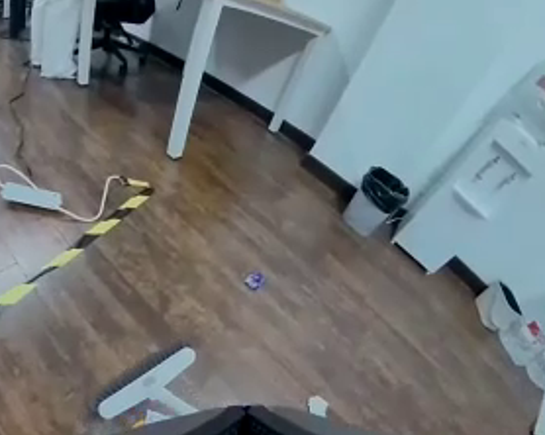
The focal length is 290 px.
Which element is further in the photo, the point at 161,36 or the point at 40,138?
the point at 161,36

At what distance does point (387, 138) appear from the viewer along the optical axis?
5.205 ft

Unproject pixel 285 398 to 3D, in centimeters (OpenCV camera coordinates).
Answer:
(4.5, 50.4, 73.0)

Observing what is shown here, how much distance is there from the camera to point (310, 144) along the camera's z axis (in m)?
2.018

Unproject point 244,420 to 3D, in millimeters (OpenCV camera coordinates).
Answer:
(-9, 71, 89)

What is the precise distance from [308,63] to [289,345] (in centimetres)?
170.6

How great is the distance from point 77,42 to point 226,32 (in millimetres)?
1033

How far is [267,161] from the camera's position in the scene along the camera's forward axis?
170.7 cm

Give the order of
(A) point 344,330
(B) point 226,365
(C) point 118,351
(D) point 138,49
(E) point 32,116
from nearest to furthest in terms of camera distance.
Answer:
(C) point 118,351, (B) point 226,365, (A) point 344,330, (E) point 32,116, (D) point 138,49

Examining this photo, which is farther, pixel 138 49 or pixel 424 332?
pixel 138 49

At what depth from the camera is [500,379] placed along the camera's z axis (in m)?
1.230

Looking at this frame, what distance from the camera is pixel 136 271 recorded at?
0.829 metres

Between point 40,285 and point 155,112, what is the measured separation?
1257 mm

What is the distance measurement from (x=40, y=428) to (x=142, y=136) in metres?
1.312

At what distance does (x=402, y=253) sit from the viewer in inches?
63.89

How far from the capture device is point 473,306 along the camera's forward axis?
1.601 meters

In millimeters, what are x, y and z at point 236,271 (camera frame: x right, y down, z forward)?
(-125, 186, 1006)

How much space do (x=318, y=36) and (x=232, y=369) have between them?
1829 mm

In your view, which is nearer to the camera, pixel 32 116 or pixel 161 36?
pixel 32 116

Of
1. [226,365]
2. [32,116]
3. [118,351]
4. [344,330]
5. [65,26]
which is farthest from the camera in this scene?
[65,26]

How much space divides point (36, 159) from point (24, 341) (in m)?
0.791

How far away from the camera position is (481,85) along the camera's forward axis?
50.81 inches

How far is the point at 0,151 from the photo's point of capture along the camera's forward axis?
93.1cm
